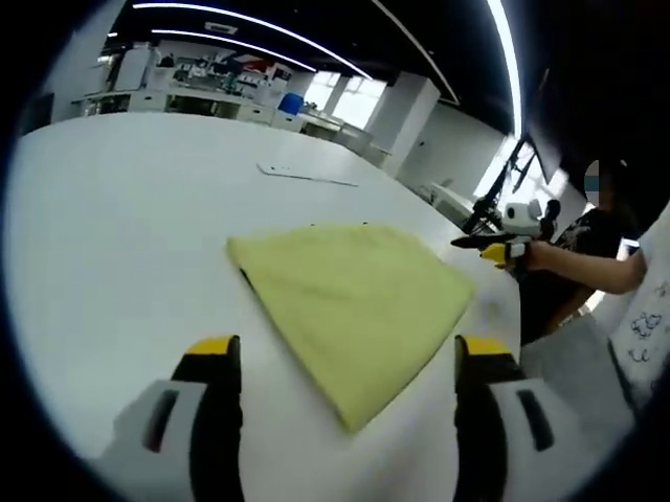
Find the depth of pixel <395, 99>. Use centimetres.
Around 396.9 cm
How far does pixel <384, 179> lie from the point of view of this shot (centimetres)?
Around 90.7 cm
Depth of pixel <282, 295> from the viewer (centimetres)?
Around 18.9 cm
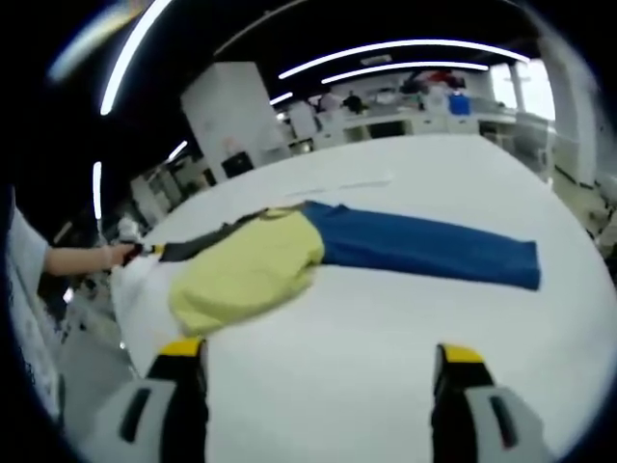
Find the depth of pixel <367, 338>. Use centimetres.
Around 17.6 cm
How far does pixel <390, 309> lie from the point of view of this shot (centimetres)?
Around 19.2 cm
Depth of pixel <431, 143> from the viewer (centimetres)?
Around 63.7 cm
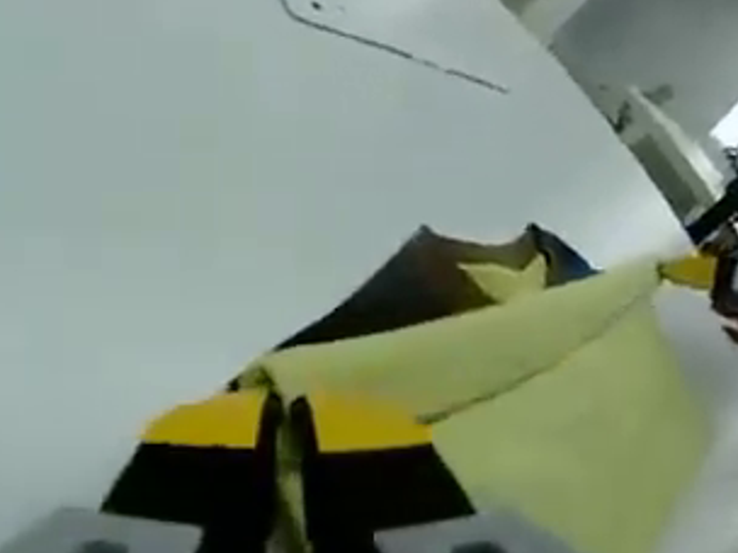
Find the depth of pixel <673, 272>. Use centimetres.
Around 38.0 cm
How far does pixel <1, 280> lie from the point of view of this shot (centimetres)?
Around 12.2 cm
Depth of pixel <326, 180> from the viewer (centimetres)?
Around 24.4 cm
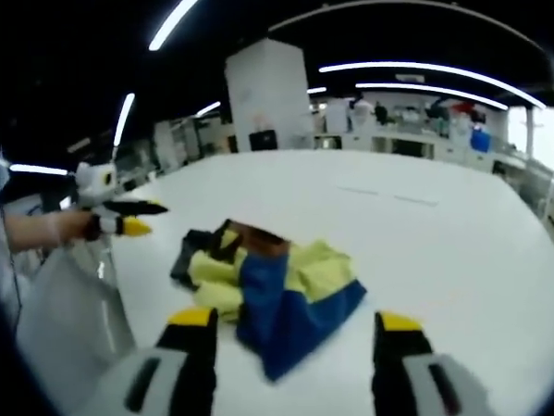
Find the depth of pixel <200, 266>. Use centimetres.
Around 23.7 cm
How far does pixel <257, 133> lie from the point of view of this shot (centimetres)?
Around 275.7 cm
Depth of pixel <405, 84> from the viewer (centimetres)?
Around 419.6 cm
